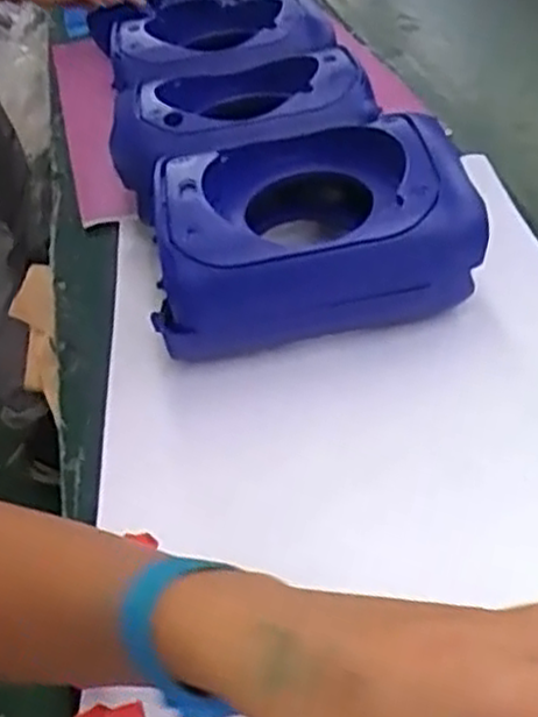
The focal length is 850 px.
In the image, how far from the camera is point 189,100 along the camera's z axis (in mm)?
742

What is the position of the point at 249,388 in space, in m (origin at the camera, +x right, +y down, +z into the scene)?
(-0.013, 0.021, 0.612)

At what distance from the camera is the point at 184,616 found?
32.2 cm

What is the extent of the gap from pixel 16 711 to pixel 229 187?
3.234 ft

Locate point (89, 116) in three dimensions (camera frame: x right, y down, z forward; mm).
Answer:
(-267, -361, 1287)

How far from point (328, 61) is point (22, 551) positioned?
20.95 inches

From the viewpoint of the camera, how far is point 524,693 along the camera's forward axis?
0.858 ft

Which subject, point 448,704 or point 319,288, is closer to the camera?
point 448,704

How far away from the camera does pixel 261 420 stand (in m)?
0.60

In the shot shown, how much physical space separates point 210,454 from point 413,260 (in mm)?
194

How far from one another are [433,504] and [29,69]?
221.7 centimetres

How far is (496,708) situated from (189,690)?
128 mm

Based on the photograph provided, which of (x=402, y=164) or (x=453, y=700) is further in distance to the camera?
(x=402, y=164)

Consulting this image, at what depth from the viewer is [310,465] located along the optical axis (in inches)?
23.06

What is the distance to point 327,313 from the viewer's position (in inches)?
23.36

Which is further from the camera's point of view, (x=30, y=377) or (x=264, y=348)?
(x=30, y=377)

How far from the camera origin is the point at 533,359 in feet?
1.86

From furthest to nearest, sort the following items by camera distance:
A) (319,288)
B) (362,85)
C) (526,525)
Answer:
(362,85) → (319,288) → (526,525)

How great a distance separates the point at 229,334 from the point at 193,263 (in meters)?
0.06

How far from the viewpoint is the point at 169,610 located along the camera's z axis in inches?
12.95

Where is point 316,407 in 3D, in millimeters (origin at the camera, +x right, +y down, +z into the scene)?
(33, 35, 597)

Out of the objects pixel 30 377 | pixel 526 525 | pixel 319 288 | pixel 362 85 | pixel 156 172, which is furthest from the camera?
pixel 30 377

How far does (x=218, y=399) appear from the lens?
0.61 metres
